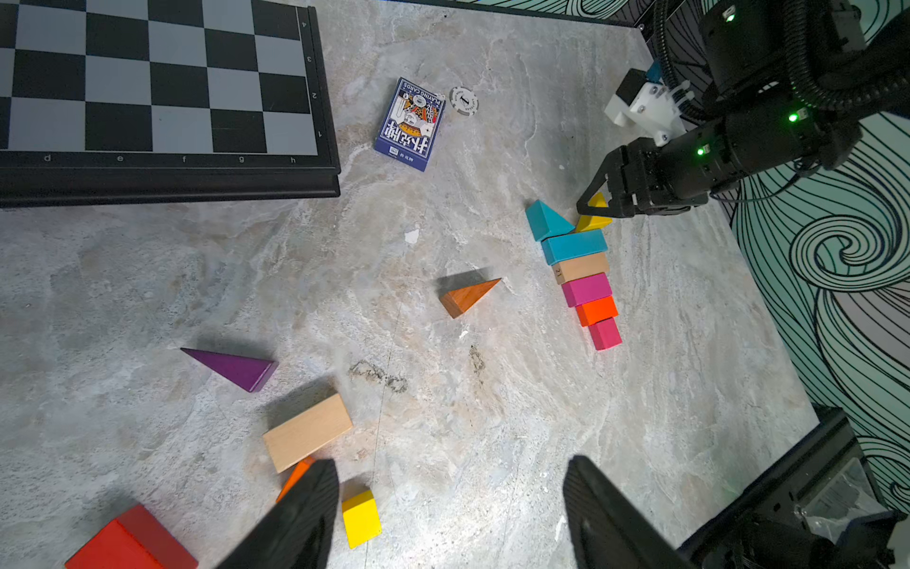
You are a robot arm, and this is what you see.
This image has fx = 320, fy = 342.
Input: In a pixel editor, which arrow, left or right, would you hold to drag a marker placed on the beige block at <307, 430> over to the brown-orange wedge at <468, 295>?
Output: right
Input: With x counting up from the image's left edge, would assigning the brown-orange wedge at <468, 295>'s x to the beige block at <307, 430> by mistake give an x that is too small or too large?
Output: too large
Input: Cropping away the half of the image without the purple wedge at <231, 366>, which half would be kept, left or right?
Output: left
